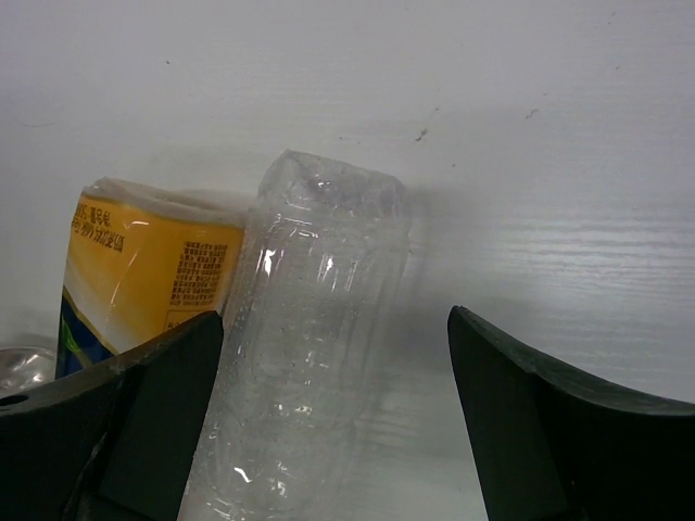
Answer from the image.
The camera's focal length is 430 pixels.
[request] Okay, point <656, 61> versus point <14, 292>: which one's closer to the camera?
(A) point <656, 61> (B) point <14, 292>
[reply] A
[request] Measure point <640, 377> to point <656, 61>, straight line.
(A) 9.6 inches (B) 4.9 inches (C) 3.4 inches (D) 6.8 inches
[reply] B
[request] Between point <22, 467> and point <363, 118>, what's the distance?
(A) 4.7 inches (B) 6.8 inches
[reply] B
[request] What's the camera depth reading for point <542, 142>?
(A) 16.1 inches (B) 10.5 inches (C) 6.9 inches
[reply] C
